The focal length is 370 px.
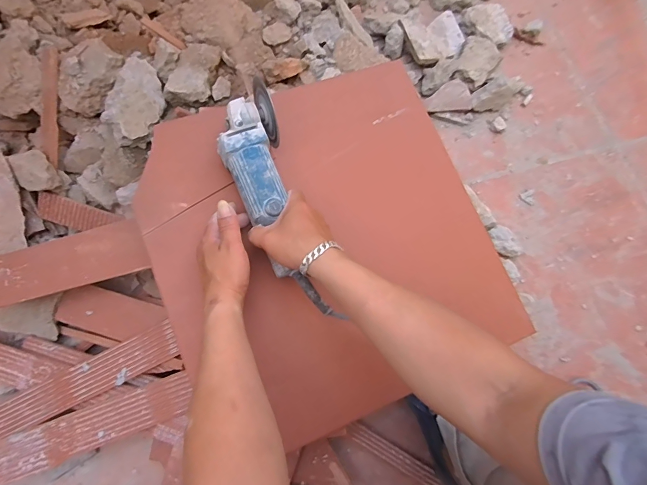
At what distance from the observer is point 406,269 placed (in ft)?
1.89

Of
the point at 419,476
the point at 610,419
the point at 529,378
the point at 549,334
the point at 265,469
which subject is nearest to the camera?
the point at 610,419

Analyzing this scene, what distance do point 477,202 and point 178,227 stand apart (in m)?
0.59

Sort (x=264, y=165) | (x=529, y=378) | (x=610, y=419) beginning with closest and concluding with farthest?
(x=610, y=419), (x=529, y=378), (x=264, y=165)

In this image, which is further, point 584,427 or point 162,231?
point 162,231

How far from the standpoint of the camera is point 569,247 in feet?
2.75

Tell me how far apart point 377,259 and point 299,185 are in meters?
0.17

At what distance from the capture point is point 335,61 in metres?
0.76

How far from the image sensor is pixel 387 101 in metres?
0.63

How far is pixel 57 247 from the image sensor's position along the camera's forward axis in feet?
1.71

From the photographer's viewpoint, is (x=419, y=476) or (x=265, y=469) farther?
(x=419, y=476)

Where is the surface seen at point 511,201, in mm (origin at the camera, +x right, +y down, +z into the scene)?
(389, -87, 821)

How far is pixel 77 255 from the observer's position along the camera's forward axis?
52.2cm

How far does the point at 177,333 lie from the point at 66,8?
0.67m

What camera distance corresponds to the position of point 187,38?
66.8 centimetres

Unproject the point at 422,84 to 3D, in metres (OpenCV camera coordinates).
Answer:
(0.214, -0.351, 0.846)

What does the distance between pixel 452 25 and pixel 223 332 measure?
2.983 ft

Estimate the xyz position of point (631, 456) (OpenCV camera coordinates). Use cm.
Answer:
(17.9, 12.5, 23.6)

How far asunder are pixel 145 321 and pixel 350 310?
0.36 meters

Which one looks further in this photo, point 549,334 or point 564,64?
point 564,64

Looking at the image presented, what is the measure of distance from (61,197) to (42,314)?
197 mm

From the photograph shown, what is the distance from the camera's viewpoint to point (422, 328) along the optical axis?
0.36 meters

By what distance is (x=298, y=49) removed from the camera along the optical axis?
74.7 cm
